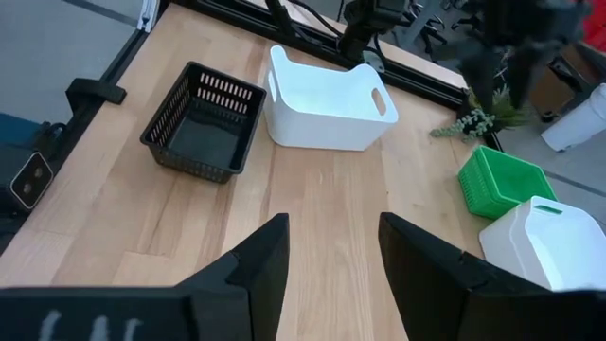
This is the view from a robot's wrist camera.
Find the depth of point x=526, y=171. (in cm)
about 58.6 centimetres
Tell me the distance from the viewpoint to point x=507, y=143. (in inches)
about 99.0 inches
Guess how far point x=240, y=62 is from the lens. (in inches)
about 21.0 inches
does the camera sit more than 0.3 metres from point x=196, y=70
yes
